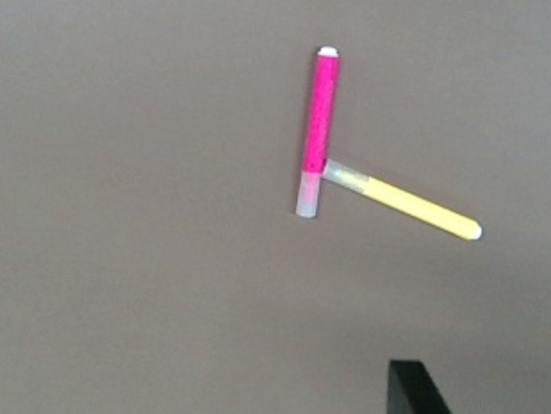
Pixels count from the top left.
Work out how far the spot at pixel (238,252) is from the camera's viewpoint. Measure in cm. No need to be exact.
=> roughly 57 cm
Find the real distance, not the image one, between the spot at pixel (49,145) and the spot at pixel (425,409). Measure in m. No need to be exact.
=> roughly 0.47 m
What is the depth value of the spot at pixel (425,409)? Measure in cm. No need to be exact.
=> roughly 13 cm
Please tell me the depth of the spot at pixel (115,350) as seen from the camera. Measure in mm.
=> roughly 586 mm
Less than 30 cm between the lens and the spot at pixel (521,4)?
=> no
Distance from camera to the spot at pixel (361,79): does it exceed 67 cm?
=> no
